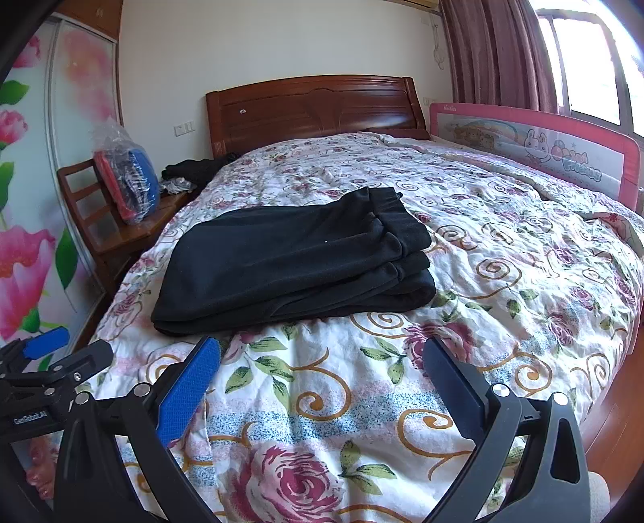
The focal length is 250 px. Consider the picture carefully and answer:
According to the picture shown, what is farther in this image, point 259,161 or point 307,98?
point 307,98

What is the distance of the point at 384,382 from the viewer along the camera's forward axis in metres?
0.158

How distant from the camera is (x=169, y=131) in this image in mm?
1485

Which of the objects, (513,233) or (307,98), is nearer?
(513,233)

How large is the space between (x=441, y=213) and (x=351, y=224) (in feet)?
0.706

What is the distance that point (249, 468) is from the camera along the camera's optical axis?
110mm

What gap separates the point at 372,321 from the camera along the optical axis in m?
0.217

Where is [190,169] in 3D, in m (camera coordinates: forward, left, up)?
(1.396, 0.878, 0.663)

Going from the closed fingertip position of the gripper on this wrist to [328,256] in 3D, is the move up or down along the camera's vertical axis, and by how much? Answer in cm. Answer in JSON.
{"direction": "up", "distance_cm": 4.8}

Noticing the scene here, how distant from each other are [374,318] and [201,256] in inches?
7.95

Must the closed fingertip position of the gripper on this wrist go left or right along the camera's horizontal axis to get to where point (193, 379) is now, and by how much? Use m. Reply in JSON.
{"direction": "left", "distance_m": 0.053}

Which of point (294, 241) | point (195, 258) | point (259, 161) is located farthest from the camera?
point (259, 161)

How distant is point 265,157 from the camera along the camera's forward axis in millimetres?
1283

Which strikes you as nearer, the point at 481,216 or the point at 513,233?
the point at 513,233

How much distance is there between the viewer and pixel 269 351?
0.191 metres

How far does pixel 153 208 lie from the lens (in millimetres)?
1063

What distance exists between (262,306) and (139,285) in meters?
0.277

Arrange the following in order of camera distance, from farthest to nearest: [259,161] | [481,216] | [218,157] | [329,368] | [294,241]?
[218,157], [259,161], [481,216], [294,241], [329,368]

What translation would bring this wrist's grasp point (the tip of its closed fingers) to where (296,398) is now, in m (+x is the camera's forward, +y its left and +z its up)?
(0.032, 0.020, -0.056)

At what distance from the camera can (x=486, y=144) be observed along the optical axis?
1297mm

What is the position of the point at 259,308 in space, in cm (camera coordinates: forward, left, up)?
(21.0, 5.5, -3.4)

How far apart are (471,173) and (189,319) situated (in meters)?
0.823

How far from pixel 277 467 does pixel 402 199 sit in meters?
0.513

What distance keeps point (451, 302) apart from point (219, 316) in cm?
22.4

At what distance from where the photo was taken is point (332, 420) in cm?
14.3

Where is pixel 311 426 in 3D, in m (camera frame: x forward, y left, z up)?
(0.142, 0.007, -0.104)

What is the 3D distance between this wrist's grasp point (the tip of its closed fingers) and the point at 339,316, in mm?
98
